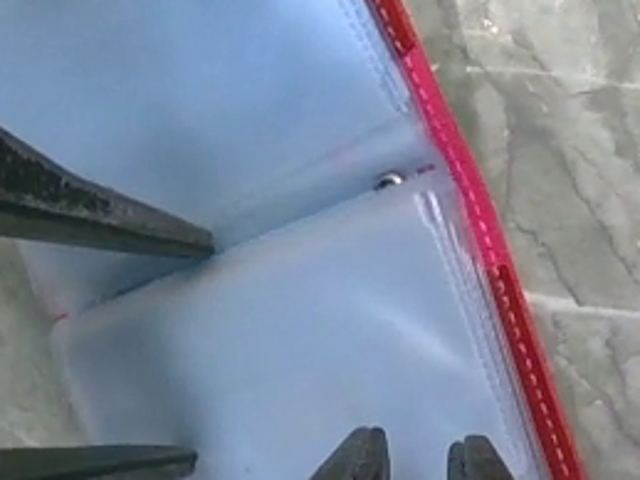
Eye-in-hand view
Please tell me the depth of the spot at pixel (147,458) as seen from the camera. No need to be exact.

7 inches

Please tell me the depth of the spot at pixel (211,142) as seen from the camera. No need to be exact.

8 inches

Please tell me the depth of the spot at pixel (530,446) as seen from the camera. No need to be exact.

7 inches

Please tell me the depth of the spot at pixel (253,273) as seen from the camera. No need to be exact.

8 inches

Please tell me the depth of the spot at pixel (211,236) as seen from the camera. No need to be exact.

8 inches

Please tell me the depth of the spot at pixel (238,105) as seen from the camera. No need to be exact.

7 inches

